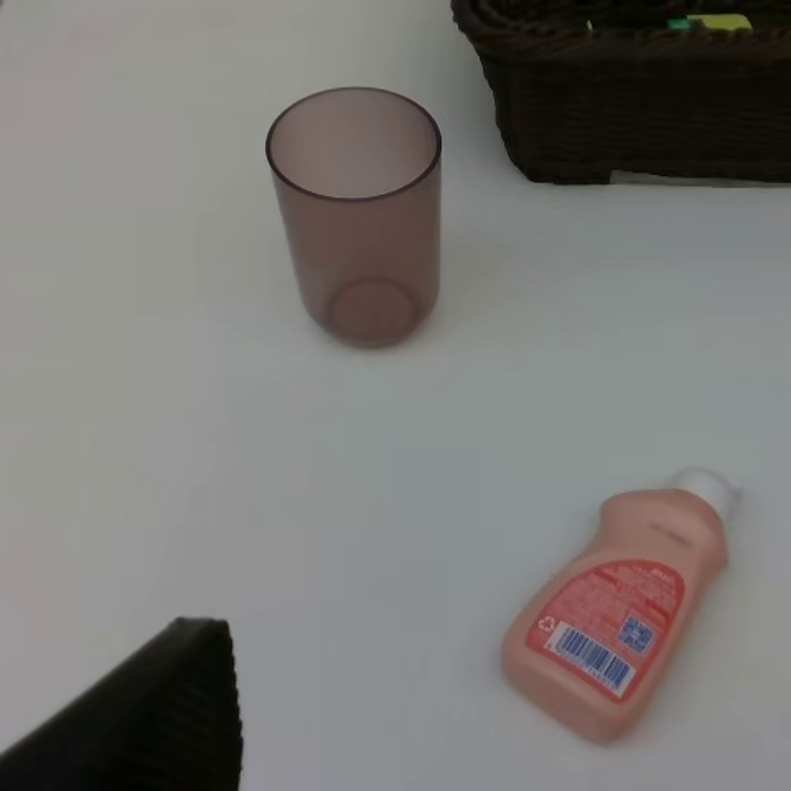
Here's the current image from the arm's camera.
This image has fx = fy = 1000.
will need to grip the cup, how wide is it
Maybe 0.063 m.
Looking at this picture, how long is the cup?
Around 0.112 m, longest side.
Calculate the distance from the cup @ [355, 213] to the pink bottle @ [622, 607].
roughly 0.179 m
